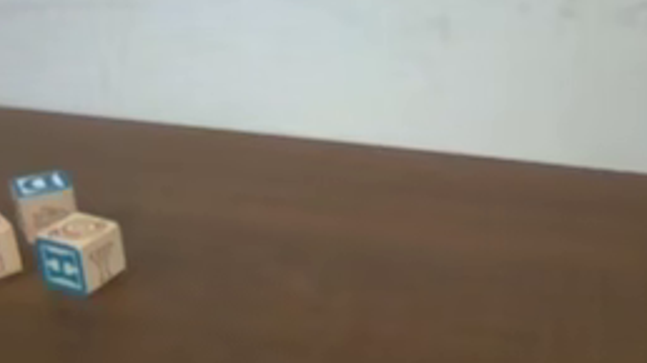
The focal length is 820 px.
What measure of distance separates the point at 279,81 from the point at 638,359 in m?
0.361

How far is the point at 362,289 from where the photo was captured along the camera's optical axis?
0.460m

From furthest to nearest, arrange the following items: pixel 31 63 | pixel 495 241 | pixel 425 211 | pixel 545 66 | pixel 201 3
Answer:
pixel 31 63 > pixel 201 3 > pixel 545 66 > pixel 425 211 > pixel 495 241

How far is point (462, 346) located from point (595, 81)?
26.8 centimetres

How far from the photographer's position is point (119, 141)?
65.7cm

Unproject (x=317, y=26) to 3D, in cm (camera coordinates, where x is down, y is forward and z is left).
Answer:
(-11.5, 62.2, 0.2)

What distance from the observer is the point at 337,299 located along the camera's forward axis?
0.450 m

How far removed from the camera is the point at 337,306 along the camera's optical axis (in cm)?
44.5

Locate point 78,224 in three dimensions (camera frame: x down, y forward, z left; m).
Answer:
(0.024, 0.466, 0.129)

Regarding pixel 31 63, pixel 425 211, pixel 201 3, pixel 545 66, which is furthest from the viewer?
pixel 31 63

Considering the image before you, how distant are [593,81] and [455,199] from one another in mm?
138

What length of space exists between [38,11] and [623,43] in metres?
0.445

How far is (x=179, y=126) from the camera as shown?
68.5 centimetres

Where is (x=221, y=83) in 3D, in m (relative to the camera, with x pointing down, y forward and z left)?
(-0.075, 0.664, 0.076)

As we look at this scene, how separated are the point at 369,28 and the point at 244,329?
274 millimetres

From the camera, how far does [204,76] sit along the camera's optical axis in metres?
0.665

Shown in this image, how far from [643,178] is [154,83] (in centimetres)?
39.0

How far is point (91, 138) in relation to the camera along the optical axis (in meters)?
0.663

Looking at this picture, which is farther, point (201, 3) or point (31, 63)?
point (31, 63)

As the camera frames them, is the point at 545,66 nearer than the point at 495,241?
No

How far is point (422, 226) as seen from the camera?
0.526 metres

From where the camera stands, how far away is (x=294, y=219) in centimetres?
53.8
